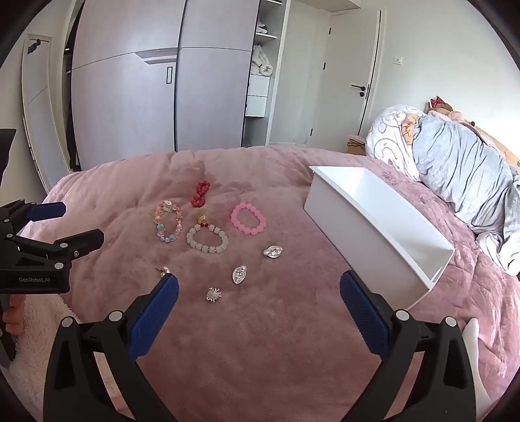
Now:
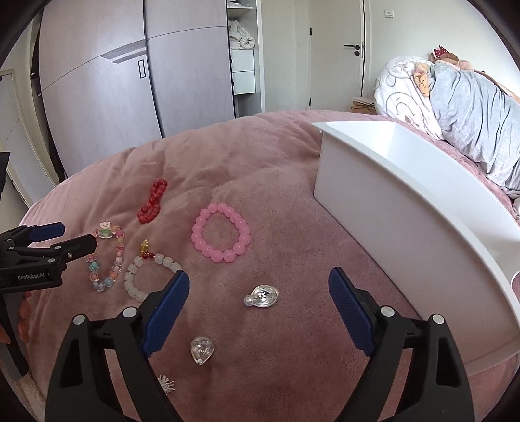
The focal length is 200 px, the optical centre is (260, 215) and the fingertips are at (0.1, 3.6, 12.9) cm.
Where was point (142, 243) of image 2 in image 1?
[200, 217]
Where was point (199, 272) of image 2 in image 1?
[236, 237]
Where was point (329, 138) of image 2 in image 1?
[317, 176]
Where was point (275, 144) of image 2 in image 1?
[282, 172]
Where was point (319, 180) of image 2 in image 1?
[308, 200]
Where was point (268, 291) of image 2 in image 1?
[276, 248]
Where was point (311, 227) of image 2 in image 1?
[300, 223]
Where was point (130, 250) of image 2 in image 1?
[188, 221]
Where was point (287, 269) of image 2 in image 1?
[285, 241]
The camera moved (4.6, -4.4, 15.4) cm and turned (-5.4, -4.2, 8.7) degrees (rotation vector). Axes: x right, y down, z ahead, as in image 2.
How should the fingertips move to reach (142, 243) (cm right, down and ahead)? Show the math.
Match in image 1: (200, 217)
Lens distortion: too large to triangulate
Estimated depth: about 18.6 cm
Right of the camera: about -12.6 cm
Down from the camera: about 3.0 cm
Offset = (right, down, depth) - fingertips = (-12.6, 3.0, 18.6) - (0.1, 3.6, 12.9) = (-12.7, -0.6, 5.7) cm
If I closed now, would that point be between the fingertips? no
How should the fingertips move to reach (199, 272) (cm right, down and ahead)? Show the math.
Match in image 1: (236, 237)
Lens distortion: too large to triangulate
Estimated depth: about 17.6 cm
Right of the camera: about -5.6 cm
Down from the camera: about 5.3 cm
Offset = (right, down, depth) - fingertips = (-5.6, 5.3, 17.6) - (0.1, 3.6, 12.9) = (-5.7, 1.7, 4.7) cm
If I closed now, would that point be between the fingertips? no
